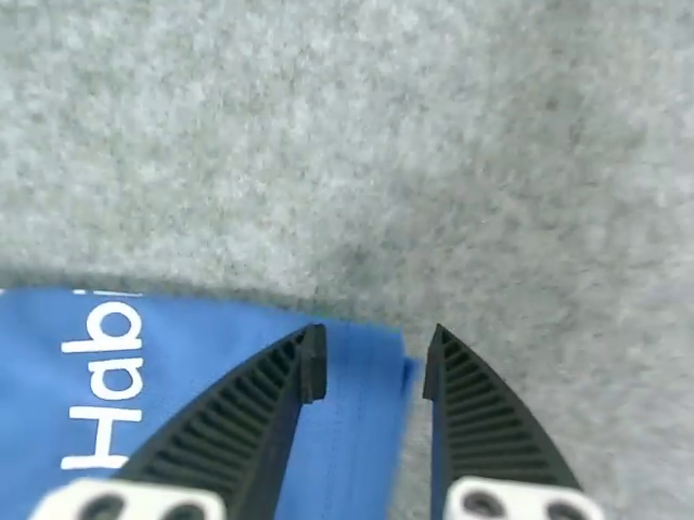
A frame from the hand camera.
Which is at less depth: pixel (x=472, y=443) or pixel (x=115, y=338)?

Pixel (x=472, y=443)

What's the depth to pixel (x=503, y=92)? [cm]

15.2 centimeters

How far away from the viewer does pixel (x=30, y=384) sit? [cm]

14.2 centimeters

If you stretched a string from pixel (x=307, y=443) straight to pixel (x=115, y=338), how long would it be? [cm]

6.5 centimeters

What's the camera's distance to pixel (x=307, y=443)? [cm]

15.2 centimeters

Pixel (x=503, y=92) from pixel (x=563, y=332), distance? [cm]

8.0 centimeters

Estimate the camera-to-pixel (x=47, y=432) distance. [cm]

14.4 centimeters

